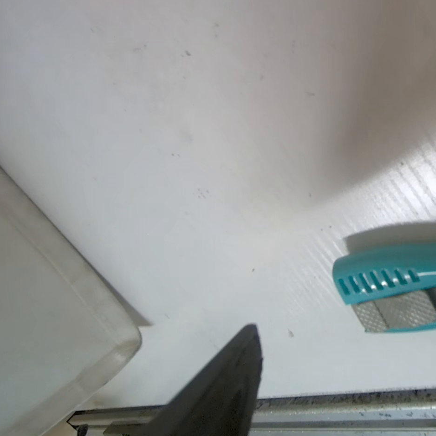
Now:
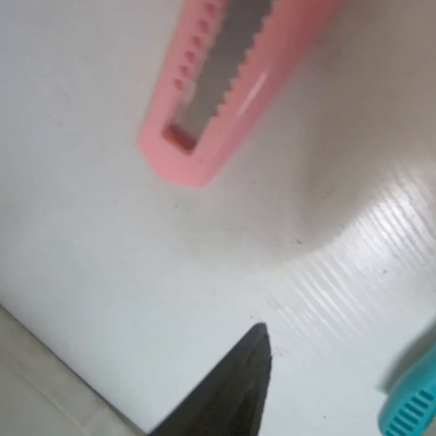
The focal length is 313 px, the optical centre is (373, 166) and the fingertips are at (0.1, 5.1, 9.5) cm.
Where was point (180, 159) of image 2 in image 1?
out of view
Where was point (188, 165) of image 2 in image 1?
out of view
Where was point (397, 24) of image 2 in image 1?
out of view
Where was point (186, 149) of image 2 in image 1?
out of view
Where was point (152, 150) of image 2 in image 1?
out of view
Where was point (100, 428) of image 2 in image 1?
[87, 289]
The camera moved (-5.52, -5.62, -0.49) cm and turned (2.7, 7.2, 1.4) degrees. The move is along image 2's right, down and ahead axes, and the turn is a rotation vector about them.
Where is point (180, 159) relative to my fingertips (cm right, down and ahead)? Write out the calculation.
In image 1: out of view, so can't triangulate
Estimated depth ≈ 9.3 cm
Right of the camera = (x - centre x) · depth / focal length = (180 - 373) · 9.3 / 313 = -5.7 cm
Down from the camera = (y - centre y) · depth / focal length = (159 - 166) · 9.3 / 313 = -0.2 cm
Offset = (right, down, depth) - fingertips = (-5.7, -0.2, 9.3) - (0.1, 5.1, 9.5) = (-5.8, -5.3, -0.2) cm
Would the fingertips close on that exact spot? no
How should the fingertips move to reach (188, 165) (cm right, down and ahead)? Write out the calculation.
In image 1: out of view, so can't triangulate
Estimated depth ≈ 9.4 cm
Right of the camera = (x - centre x) · depth / focal length = (188 - 373) · 9.4 / 313 = -5.6 cm
Down from the camera = (y - centre y) · depth / focal length = (165 - 166) · 9.4 / 313 = 0.0 cm
Offset = (right, down, depth) - fingertips = (-5.6, 0.0, 9.4) - (0.1, 5.1, 9.5) = (-5.7, -5.1, -0.1) cm
Would the fingertips close on that exact spot? no
